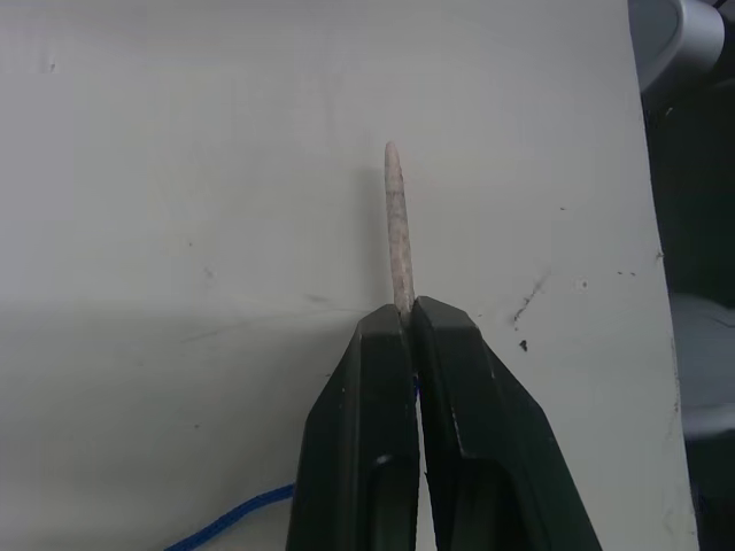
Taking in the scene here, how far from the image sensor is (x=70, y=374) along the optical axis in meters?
0.098

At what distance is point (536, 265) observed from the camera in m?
0.126

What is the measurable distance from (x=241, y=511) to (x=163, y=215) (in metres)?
0.071

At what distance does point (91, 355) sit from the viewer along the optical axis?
100mm

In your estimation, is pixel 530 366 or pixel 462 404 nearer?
pixel 462 404

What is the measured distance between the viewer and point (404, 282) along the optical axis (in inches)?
4.04

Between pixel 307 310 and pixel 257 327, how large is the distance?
1.2 centimetres

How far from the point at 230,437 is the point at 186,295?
0.034 m

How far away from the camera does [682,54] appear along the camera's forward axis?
304mm

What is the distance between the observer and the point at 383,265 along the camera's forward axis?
0.381ft

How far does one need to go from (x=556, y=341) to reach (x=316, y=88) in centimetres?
9.7

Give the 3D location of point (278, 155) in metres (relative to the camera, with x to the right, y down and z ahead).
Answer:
(-0.024, -0.032, 0.121)

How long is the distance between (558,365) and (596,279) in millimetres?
29

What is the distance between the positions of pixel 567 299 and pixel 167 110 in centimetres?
12.1

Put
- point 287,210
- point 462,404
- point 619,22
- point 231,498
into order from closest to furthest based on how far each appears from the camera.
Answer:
1. point 462,404
2. point 231,498
3. point 287,210
4. point 619,22

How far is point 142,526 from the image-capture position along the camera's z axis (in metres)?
0.092

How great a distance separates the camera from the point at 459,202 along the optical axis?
0.126 m

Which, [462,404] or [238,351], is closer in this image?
[462,404]

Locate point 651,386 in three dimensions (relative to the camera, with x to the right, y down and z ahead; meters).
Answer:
(0.078, 0.031, 0.123)

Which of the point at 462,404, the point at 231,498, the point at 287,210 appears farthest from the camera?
the point at 287,210

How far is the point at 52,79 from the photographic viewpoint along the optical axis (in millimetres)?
118

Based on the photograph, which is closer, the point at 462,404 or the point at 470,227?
the point at 462,404

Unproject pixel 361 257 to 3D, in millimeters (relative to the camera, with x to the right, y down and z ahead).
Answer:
(-2, -4, 116)
